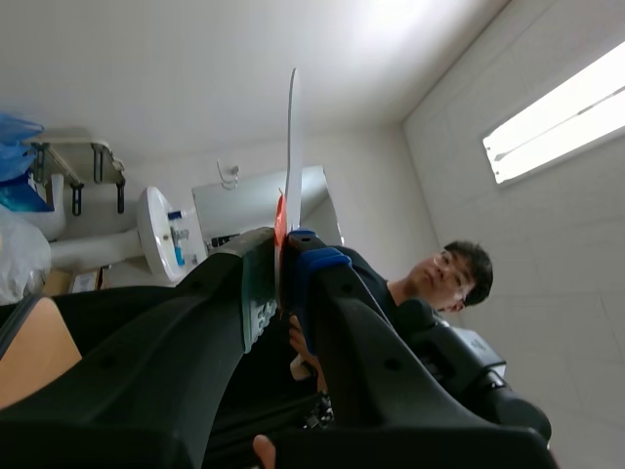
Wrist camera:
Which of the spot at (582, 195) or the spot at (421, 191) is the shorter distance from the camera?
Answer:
the spot at (582, 195)
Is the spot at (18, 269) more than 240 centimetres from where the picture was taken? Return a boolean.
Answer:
false
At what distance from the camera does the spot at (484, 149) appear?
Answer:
approx. 207 centimetres
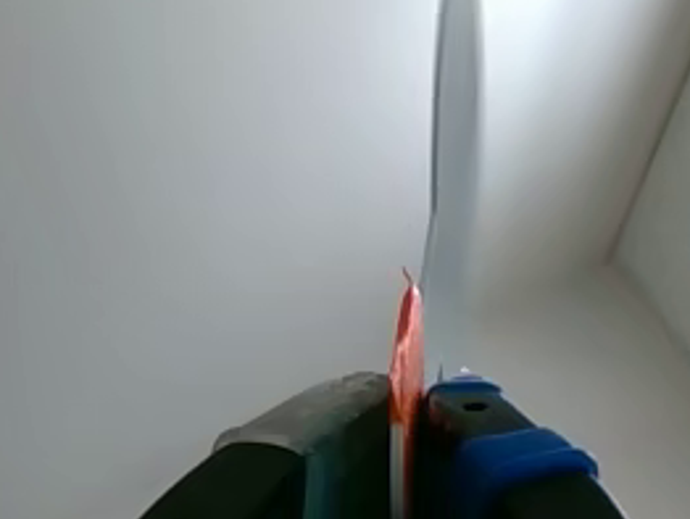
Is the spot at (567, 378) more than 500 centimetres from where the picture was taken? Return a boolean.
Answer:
false
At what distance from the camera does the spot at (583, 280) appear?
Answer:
approx. 291 centimetres
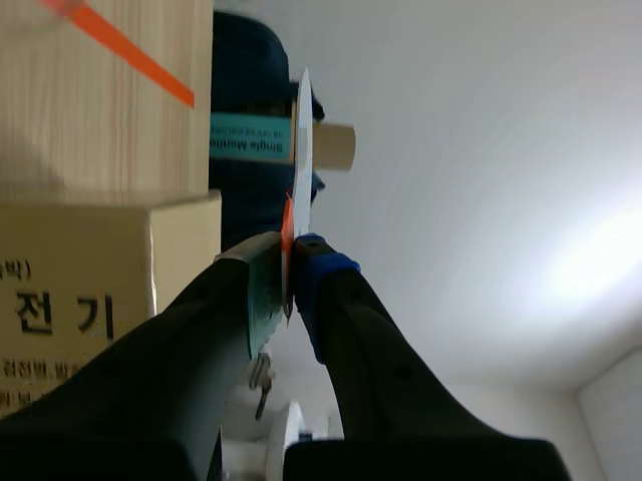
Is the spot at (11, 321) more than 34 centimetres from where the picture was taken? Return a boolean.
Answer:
false
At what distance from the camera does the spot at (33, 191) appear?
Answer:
approx. 22 centimetres
